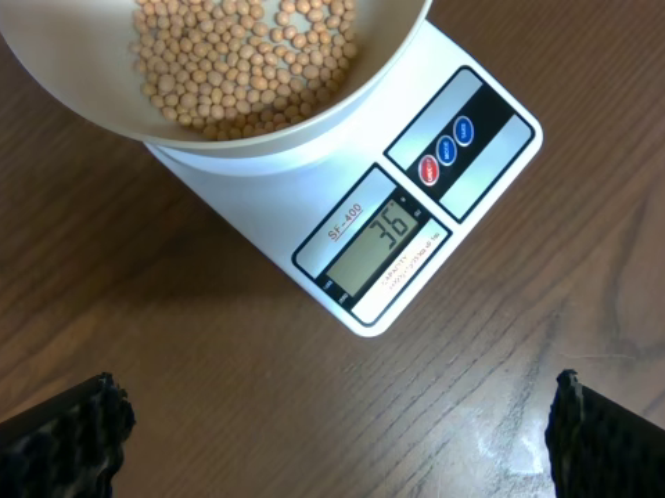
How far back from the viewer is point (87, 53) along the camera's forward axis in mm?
200

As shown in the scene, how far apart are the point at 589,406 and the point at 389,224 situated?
0.524ft

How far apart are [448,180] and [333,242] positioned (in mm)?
71

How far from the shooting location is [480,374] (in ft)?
0.804

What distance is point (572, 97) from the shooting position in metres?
0.260

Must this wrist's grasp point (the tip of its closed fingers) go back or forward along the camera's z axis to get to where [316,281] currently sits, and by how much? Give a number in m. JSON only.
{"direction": "forward", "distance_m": 0.137}

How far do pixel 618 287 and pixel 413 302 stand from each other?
0.383ft

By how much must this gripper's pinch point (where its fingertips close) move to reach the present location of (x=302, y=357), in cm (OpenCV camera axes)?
(-1.8, 2.6, 15.3)

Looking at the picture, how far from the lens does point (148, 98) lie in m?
0.214

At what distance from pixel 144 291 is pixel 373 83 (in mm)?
173

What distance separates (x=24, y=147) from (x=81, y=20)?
0.319 ft

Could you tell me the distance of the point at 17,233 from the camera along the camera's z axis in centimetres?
25.8

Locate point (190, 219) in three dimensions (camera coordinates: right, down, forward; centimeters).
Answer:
(-8.0, -1.7, 25.7)

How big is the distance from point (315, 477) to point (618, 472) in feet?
0.640

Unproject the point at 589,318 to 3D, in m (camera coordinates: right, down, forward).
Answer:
(0.144, 0.039, 0.247)

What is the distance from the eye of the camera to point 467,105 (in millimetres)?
243

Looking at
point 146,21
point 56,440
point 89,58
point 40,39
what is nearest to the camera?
point 56,440

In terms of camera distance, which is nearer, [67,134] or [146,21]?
[146,21]

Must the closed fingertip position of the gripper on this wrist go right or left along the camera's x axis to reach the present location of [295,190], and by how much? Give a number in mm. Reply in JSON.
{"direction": "left", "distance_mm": 21}

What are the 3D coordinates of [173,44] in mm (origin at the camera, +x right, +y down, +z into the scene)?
(-76, -99, 218)

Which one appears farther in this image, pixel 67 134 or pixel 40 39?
pixel 67 134

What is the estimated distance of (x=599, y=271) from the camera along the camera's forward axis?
24.9 cm

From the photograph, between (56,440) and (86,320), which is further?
(86,320)

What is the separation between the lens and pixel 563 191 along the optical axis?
0.835ft

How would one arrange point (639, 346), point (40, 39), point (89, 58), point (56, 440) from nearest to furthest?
point (56, 440) → point (40, 39) → point (89, 58) → point (639, 346)

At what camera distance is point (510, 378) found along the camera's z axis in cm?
24.4

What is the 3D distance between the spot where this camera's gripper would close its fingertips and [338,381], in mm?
156
